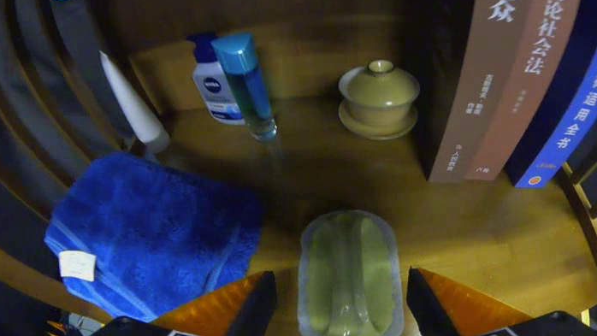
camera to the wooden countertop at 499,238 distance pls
192 millimeters.
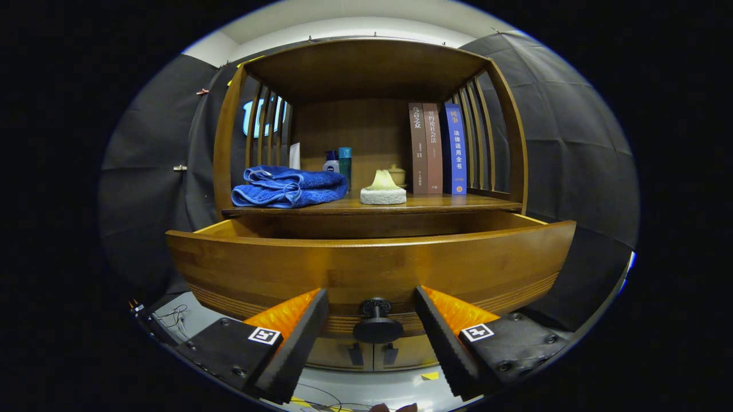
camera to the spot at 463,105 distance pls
399 millimeters.
